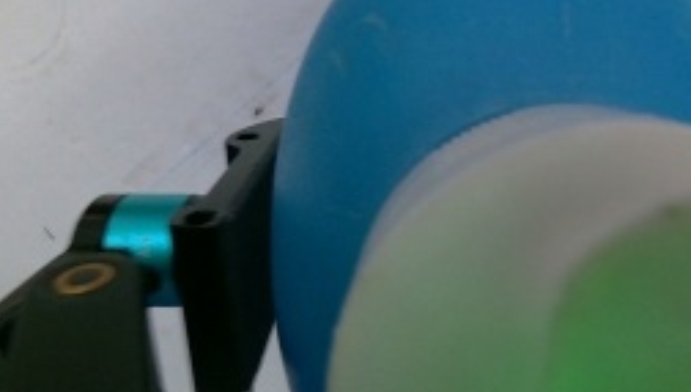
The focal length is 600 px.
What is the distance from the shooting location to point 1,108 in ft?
0.763

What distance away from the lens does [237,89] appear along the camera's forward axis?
221 millimetres

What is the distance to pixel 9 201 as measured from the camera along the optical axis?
241mm

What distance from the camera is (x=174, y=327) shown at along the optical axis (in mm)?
246

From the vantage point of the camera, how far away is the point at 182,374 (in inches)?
9.87

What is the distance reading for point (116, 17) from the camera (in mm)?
220

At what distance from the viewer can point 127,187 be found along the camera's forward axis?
0.235m

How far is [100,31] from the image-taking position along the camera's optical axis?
22.2 centimetres

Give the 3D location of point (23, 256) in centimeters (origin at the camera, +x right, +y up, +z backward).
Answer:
(-12.2, -2.2, -24.6)

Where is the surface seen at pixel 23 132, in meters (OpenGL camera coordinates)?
(-0.118, 0.024, -0.234)

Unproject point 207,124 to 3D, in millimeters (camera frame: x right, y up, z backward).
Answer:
(-50, 27, -226)

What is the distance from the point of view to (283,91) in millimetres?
220

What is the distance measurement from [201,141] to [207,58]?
0.100ft
